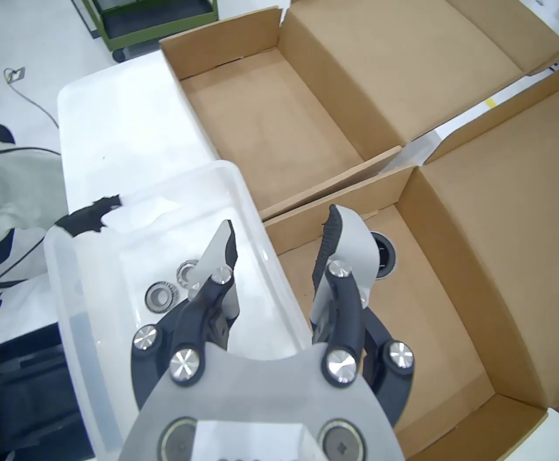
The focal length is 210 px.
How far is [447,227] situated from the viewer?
23.4 cm

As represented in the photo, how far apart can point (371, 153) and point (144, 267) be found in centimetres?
35.2

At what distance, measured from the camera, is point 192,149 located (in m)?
0.32

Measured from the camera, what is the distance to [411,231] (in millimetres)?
286

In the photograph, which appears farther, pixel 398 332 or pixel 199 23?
pixel 199 23

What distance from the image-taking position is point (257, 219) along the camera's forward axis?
0.630 feet

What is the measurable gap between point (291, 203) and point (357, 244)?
133 millimetres

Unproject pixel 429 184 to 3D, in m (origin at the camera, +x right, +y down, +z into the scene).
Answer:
(0.182, -0.043, 0.237)

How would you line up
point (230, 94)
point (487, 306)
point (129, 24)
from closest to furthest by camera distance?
point (487, 306), point (230, 94), point (129, 24)

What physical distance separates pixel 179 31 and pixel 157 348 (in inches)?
61.94

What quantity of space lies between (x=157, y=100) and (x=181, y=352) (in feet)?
1.36

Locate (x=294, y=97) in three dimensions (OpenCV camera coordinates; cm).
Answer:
(3.3, -20.8, 34.5)

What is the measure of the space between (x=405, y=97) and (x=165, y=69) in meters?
0.40

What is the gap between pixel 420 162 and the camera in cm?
23.9

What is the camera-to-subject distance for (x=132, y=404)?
0.23 metres

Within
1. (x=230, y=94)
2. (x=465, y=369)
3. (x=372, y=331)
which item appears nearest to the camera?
(x=372, y=331)

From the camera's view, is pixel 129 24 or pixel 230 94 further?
pixel 129 24

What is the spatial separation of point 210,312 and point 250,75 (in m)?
0.40

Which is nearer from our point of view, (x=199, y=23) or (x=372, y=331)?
(x=372, y=331)

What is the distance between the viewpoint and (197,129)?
12.99 inches

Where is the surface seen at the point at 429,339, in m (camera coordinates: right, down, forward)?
(0.197, 0.150, 0.249)

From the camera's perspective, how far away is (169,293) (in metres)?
0.25

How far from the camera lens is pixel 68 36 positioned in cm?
115.0
